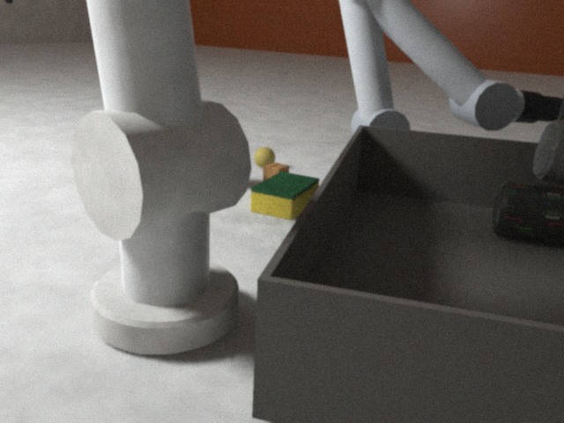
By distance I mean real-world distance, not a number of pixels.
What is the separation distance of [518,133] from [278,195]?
105.7 cm

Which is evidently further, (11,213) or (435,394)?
(11,213)

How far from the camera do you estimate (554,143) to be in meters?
0.706

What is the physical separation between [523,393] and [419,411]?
0.069 metres

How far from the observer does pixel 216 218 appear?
0.785 m

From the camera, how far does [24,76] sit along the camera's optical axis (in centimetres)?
216.4

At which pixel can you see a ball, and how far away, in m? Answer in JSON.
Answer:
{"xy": [263, 157], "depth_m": 1.030}

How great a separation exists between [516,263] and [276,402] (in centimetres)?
43.3

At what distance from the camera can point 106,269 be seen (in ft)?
2.024

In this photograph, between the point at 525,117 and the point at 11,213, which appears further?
the point at 525,117

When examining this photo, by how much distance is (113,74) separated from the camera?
42.4 centimetres

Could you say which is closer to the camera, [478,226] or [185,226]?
[185,226]

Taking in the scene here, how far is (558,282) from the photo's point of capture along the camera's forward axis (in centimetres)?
63.9

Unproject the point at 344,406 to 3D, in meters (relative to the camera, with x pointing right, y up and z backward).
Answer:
(0.045, -0.141, -0.377)

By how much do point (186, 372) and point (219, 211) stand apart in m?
0.389

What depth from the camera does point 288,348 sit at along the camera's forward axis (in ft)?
1.223

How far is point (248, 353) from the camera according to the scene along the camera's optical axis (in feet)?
1.568

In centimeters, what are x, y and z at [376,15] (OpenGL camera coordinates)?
(16.2, 33.6, -89.6)
